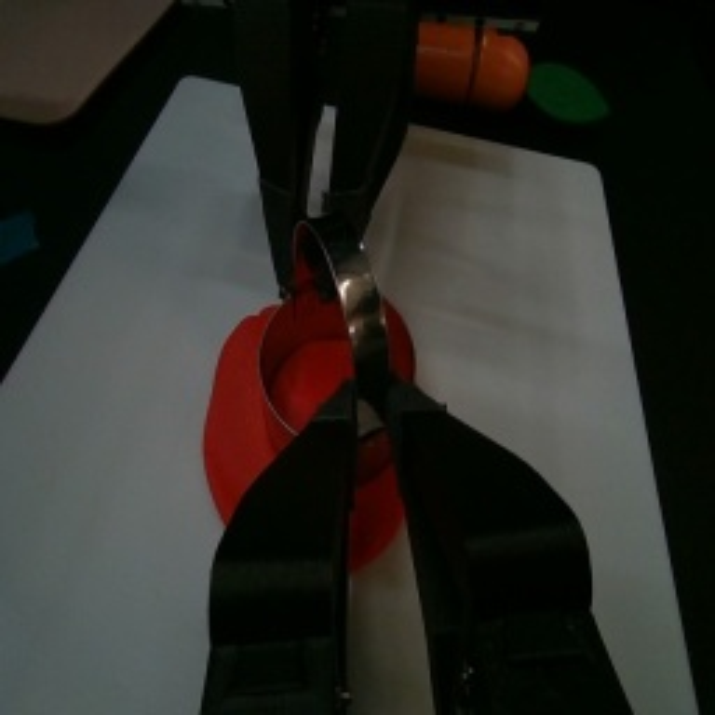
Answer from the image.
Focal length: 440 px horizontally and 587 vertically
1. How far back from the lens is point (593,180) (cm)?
I'd estimate 21.5 cm.
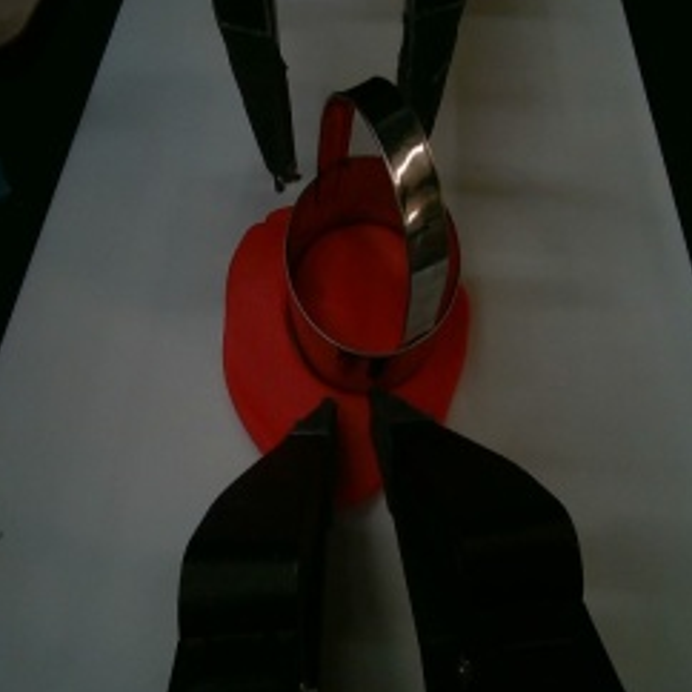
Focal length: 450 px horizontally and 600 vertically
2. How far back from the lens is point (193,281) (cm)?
I'd estimate 18.0 cm.
